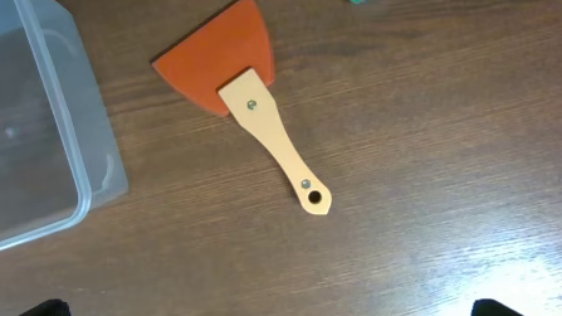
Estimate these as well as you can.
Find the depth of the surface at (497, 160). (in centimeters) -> It's roughly 34.1 centimetres from the lens.
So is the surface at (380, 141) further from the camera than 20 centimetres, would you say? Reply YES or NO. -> YES.
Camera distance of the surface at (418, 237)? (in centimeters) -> 34.4 centimetres from the camera.
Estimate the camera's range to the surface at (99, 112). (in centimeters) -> Looks like 32.4 centimetres.
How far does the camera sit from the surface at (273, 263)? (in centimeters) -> That's 34.5 centimetres.
